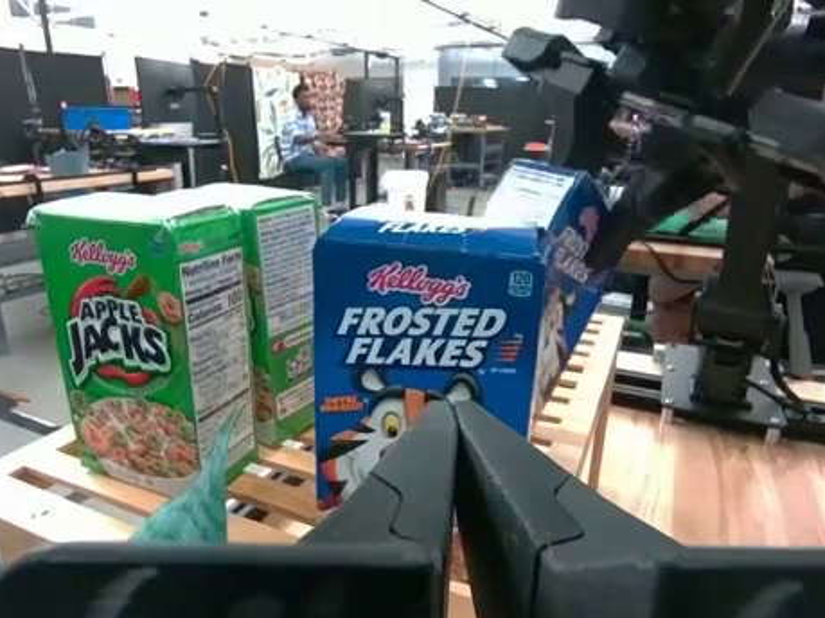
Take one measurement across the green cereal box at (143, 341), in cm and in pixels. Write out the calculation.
Actual size ≈ 8.4 cm
Edge pixels: (59, 359), (244, 321)
Size in pixels = √((244 - 59)² + (359 - 321)²) = 189 px
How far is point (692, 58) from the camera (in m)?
0.266
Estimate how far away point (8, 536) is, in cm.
24.6
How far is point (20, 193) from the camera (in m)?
2.877
